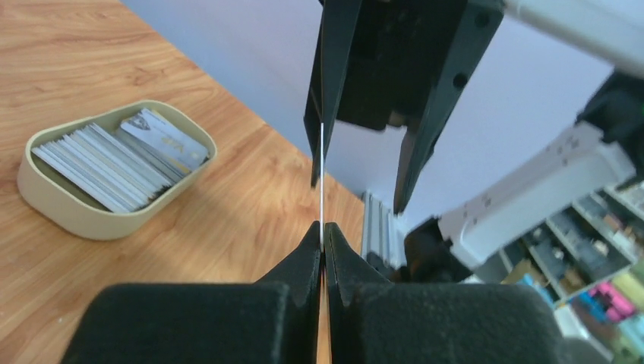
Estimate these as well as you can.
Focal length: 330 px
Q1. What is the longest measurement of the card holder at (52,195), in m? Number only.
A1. 0.190

